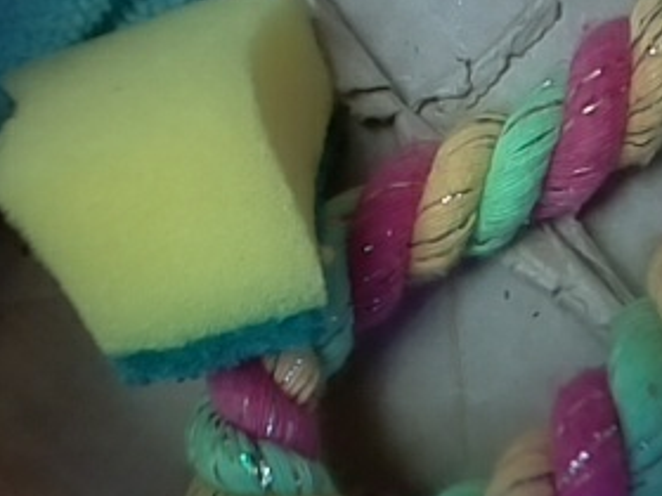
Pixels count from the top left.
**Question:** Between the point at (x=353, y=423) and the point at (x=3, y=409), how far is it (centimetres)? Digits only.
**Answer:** 6.6

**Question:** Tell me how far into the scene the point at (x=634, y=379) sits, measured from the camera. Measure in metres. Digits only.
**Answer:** 0.084

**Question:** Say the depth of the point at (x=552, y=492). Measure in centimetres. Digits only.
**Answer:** 8.1

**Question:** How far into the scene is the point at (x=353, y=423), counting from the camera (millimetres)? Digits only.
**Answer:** 125

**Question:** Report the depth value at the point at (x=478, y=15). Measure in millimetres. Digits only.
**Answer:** 122

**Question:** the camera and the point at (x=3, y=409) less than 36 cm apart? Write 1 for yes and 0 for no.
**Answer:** 1

